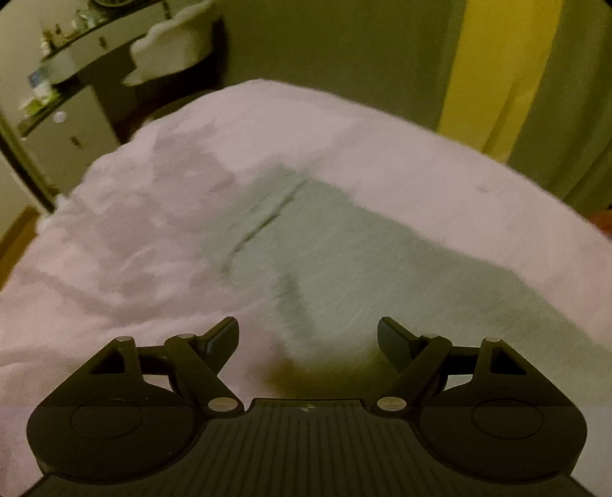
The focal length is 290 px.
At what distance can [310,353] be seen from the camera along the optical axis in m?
0.26

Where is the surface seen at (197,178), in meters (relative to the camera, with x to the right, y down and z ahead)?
(-0.169, -0.117, 0.410)

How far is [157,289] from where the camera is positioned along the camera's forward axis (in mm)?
311

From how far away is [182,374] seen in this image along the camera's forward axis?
0.07m

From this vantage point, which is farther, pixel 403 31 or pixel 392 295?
pixel 403 31

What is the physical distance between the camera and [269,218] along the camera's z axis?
312mm

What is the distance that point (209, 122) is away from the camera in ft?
1.66

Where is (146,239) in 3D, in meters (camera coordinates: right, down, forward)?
(-0.223, -0.021, 0.353)

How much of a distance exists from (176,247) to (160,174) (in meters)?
0.17

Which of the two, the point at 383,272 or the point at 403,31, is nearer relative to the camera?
the point at 383,272

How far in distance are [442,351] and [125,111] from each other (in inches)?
75.56

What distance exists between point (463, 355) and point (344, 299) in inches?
8.19

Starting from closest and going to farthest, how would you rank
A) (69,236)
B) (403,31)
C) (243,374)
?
(243,374) → (69,236) → (403,31)

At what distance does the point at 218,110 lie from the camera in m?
0.53

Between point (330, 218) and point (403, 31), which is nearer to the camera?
point (330, 218)

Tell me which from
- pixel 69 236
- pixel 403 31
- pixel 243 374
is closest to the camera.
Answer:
pixel 243 374

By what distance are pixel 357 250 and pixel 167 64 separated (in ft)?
4.36

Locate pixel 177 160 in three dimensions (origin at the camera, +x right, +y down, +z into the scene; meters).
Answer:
(-0.225, -0.161, 0.441)

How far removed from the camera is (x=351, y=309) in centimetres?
28.4

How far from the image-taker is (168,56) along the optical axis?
96.8cm

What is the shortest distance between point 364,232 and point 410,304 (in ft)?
0.32

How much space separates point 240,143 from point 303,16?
3.421 feet

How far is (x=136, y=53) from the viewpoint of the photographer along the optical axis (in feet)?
2.89
